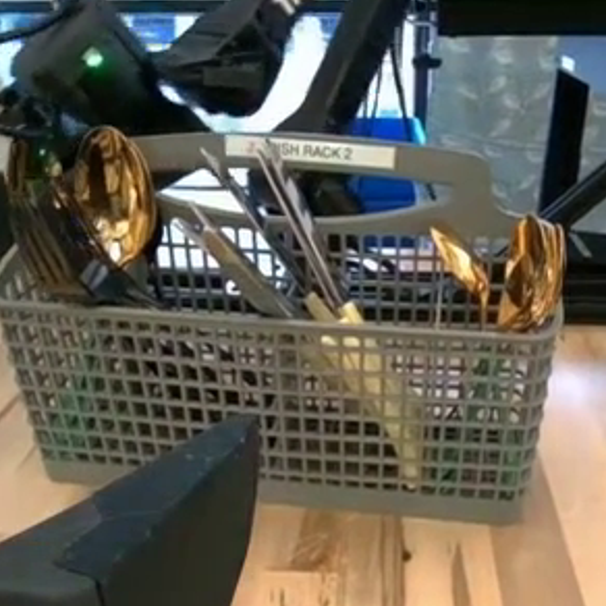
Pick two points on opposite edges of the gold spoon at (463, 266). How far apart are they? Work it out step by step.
True span: about 5.9 cm
Edges: (437, 224), (488, 305)
Span in the image = sqrt((488 - 437)^2 + (305 - 224)^2) = 96 px
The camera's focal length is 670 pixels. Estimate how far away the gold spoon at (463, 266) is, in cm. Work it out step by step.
Depth = focal length * true span / span in the image = 670 * 5.9 / 96 = 41.2 cm
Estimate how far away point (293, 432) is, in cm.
39.7
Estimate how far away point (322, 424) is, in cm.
39.2
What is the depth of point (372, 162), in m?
0.39
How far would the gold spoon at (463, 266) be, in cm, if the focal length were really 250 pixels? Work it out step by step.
Depth = focal length * true span / span in the image = 250 * 5.9 / 96 = 15.4 cm
